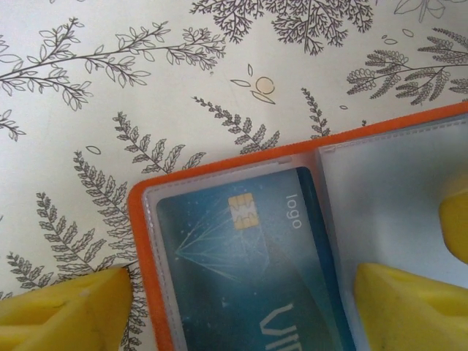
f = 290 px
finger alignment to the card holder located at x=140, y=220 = Left 3.4 cm, up 1.7 cm.
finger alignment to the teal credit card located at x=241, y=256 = Left 0.0 cm, up 0.9 cm.
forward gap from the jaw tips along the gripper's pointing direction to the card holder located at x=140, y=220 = 1.0 cm.
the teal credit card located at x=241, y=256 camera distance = 9.1 cm.
